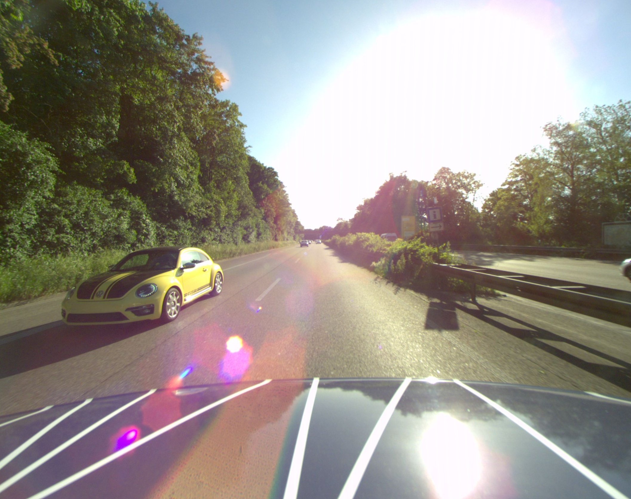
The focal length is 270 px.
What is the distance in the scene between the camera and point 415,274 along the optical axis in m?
9.57

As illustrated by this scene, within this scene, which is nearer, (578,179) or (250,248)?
(578,179)

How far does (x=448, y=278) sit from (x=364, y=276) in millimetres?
4370

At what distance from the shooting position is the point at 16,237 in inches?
409

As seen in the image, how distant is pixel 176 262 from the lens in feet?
22.1

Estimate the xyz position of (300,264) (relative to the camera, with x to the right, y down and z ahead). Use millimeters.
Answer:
(-1018, 971, 18467)

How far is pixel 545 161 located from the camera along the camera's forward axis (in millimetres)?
24659

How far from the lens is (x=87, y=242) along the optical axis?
13260mm

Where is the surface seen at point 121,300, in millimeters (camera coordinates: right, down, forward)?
(-3412, 886, 4835)

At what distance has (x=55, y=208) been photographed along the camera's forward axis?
11.9m

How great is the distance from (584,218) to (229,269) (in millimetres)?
28171

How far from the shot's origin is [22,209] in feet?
34.4

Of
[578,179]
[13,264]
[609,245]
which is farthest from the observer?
[578,179]

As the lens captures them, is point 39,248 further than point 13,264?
Yes

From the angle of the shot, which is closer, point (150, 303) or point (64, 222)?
point (150, 303)

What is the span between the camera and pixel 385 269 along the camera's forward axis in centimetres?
1262

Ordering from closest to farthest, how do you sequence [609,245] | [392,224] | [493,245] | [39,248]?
[39,248], [609,245], [493,245], [392,224]

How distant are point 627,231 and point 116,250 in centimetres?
3088

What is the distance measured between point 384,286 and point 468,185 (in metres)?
50.8

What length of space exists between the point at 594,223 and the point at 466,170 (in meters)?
32.2

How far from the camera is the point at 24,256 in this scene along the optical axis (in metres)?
10.7

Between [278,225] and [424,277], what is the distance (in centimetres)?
7028

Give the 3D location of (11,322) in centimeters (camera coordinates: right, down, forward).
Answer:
(-690, 165, 628)
